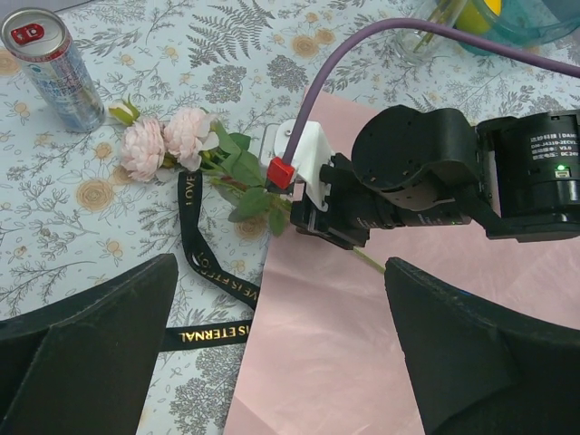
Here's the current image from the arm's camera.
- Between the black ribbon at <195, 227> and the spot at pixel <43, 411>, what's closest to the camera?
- the spot at pixel <43, 411>
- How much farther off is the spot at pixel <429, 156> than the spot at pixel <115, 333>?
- 11.2 cm
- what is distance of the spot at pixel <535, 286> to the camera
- 49.7 cm
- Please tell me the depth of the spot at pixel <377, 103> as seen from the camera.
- 52.6 cm
